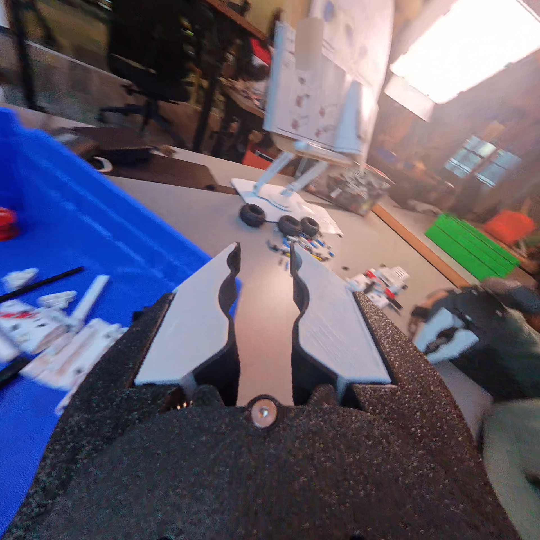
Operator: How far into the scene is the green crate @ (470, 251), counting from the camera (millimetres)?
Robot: about 798 millimetres
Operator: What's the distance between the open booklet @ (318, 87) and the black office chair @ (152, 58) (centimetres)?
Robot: about 212.3 centimetres
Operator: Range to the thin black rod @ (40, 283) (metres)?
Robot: about 0.213 metres
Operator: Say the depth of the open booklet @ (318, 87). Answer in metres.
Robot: about 0.384 metres
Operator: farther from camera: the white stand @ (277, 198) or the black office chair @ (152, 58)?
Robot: the black office chair
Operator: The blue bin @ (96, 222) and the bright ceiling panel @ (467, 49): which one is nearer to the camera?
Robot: the blue bin
